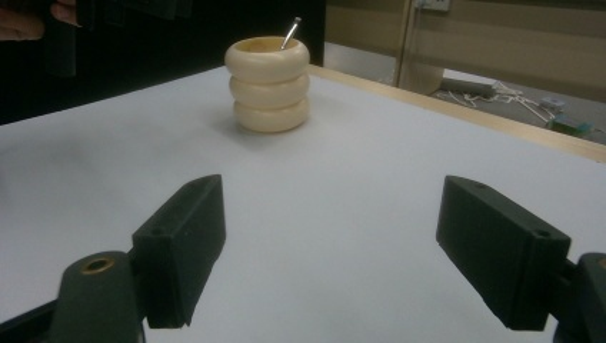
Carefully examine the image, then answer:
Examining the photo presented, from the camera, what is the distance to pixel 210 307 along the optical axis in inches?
8.19

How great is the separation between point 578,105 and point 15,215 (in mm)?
2639

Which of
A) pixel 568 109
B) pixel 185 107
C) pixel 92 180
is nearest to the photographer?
pixel 92 180

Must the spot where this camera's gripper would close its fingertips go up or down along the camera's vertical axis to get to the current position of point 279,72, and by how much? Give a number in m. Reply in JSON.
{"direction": "up", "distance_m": 0.118}

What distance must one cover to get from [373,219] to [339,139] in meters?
0.140

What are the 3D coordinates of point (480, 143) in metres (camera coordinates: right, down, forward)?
(0.212, -0.033, 0.367)

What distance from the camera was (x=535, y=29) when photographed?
132.8 cm

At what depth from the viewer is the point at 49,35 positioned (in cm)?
28.4

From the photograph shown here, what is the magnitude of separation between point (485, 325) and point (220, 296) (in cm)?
17.3

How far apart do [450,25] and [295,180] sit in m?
1.603

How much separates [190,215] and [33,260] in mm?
256

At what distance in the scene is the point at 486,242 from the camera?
0.079 m

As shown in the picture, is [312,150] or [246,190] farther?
[312,150]

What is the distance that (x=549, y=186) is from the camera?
30.0cm

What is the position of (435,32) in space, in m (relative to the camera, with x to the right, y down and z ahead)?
(0.684, -0.718, 1.593)

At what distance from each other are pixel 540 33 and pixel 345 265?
5.276 feet

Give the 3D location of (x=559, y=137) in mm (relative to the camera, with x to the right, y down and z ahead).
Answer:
(341, -44, 409)

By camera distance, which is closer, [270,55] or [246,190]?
[246,190]

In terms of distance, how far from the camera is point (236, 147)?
14.67 inches

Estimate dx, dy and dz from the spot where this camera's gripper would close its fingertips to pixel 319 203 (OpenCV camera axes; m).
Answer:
(0.007, 0.024, 0.178)

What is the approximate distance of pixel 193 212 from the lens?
0.251 feet

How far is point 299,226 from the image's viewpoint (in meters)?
0.267

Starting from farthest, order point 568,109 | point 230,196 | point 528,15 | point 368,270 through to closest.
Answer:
point 568,109 > point 528,15 > point 230,196 > point 368,270

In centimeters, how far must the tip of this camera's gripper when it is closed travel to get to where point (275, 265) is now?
14.2

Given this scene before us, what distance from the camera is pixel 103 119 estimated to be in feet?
1.454

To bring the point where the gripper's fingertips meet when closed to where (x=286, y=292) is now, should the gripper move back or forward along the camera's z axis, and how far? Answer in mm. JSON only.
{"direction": "forward", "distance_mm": 104}
